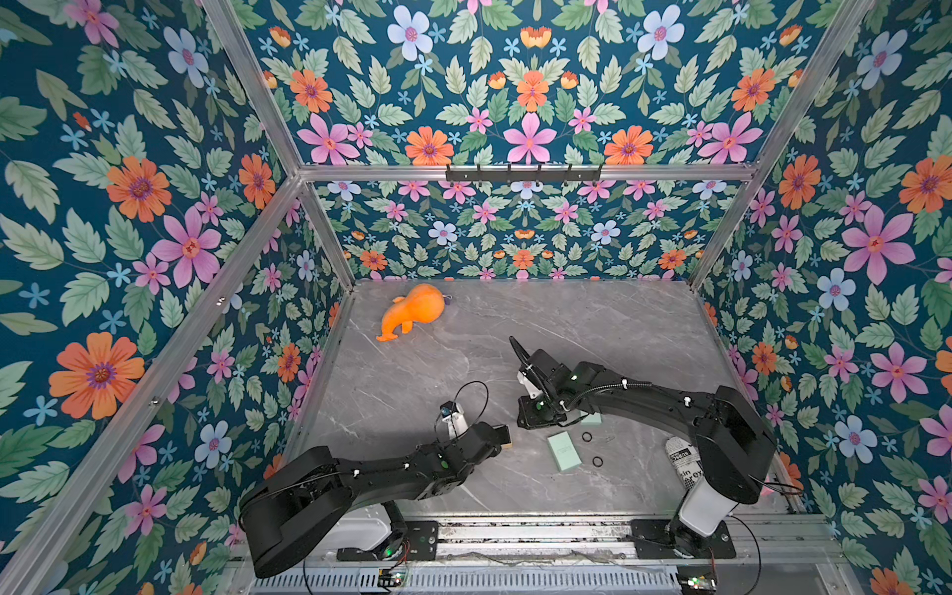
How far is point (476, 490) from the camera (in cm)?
82.1
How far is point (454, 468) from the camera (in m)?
0.668
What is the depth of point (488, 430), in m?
0.702
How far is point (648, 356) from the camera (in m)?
1.046
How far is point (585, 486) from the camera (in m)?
0.829
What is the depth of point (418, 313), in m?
1.068
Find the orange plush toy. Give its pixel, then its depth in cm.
(425, 303), 108.3 cm
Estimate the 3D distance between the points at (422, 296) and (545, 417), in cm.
53.2
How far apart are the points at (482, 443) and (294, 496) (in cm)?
30.0
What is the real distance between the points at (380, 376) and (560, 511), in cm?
57.7
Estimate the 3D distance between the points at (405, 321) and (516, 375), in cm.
37.0
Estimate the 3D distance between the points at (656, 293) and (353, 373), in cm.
97.1
